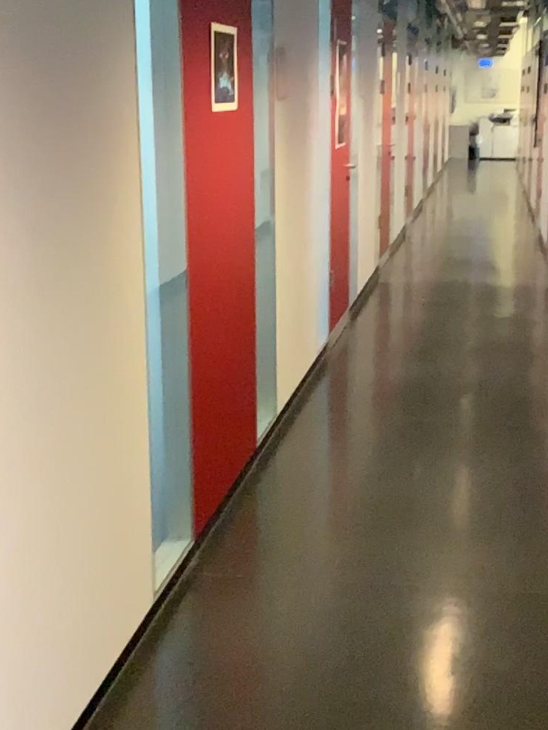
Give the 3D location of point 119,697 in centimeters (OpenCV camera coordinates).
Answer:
(-40, 86, 307)

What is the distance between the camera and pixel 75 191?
2.66 meters

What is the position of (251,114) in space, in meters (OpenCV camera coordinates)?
(-0.08, -0.94, 4.43)

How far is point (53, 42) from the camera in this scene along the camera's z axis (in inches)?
98.1

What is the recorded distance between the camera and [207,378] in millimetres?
4174

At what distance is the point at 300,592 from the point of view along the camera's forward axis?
3.71 m

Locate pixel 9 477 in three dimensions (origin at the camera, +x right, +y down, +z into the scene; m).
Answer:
(-0.52, 0.22, 2.35)

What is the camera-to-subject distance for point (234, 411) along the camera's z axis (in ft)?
14.8

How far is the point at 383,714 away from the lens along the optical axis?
2.96 m

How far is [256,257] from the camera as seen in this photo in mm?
4666

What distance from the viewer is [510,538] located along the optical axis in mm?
4098

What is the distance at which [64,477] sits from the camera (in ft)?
8.78
